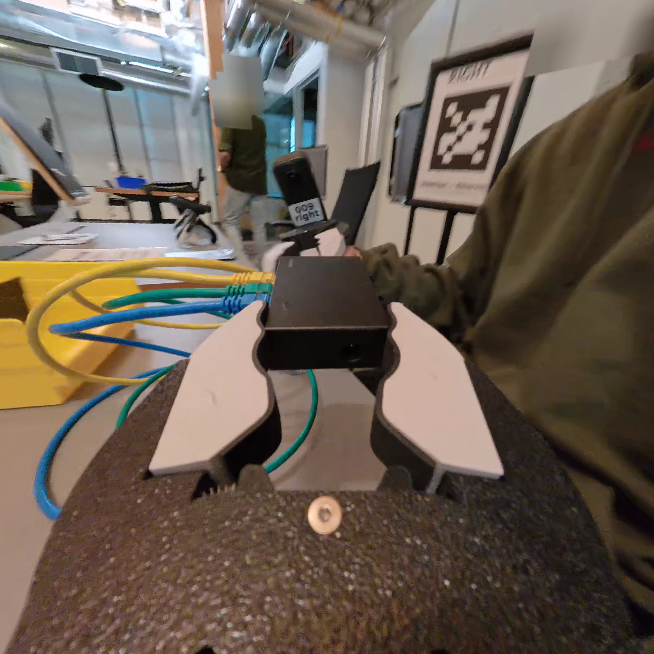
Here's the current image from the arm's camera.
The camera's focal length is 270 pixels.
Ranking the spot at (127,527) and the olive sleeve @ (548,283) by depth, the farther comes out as the olive sleeve @ (548,283).
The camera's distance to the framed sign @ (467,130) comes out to 618 millimeters.
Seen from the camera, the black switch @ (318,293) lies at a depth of 134 millimeters.
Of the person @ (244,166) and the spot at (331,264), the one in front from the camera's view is the spot at (331,264).
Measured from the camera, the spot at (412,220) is 1110 millimeters away.
